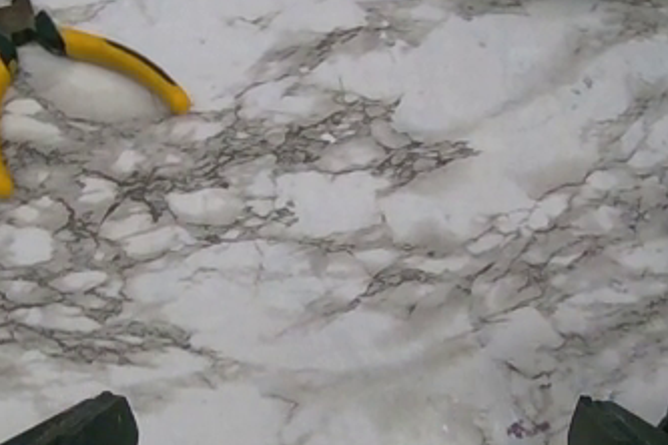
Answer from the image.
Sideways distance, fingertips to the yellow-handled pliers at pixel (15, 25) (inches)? left 7.6 in
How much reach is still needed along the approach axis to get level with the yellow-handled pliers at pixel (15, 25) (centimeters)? 31.1 cm
